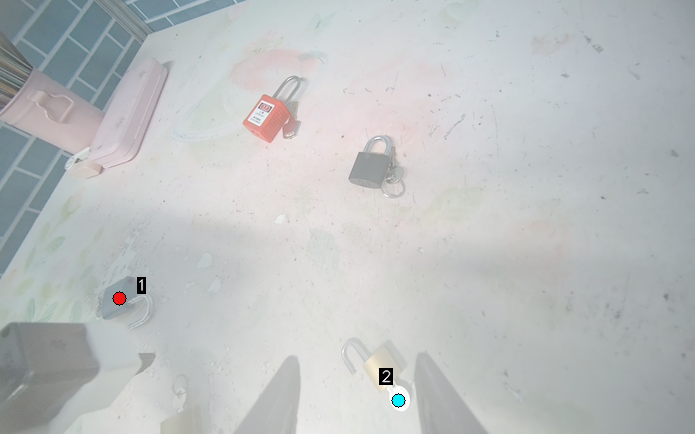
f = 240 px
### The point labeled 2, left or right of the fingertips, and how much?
3.2 centimetres right

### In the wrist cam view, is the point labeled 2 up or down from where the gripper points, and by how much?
8.6 centimetres down

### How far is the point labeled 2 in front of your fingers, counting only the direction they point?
Around 3.7 centimetres

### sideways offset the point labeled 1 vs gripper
26.6 centimetres left

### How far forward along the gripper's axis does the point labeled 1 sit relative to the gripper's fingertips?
Around 15.7 centimetres

